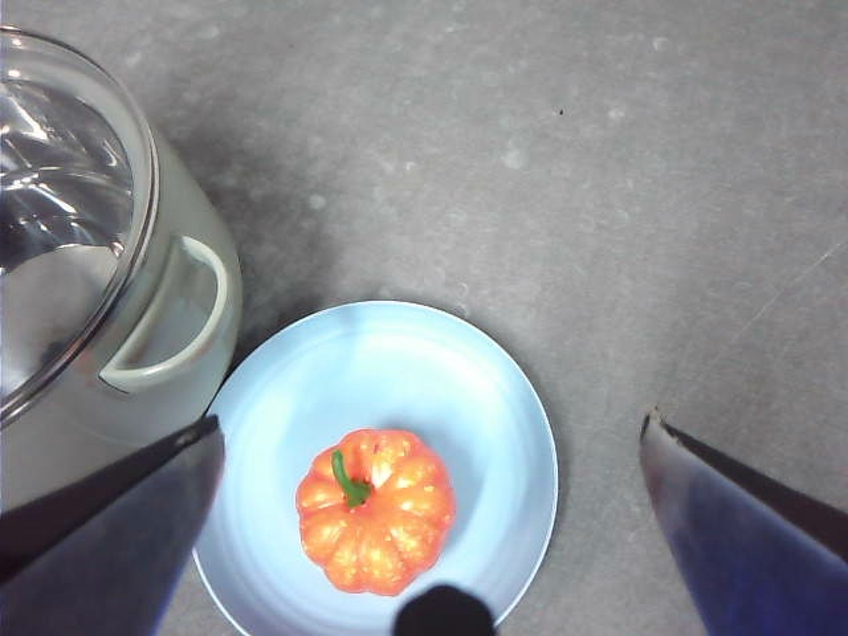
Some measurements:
To line up with the pumpkin located at (375, 510), the gripper must shift left.
Measured along the approach axis, the fingertips are short of the pumpkin located at (375, 510) by 116mm.
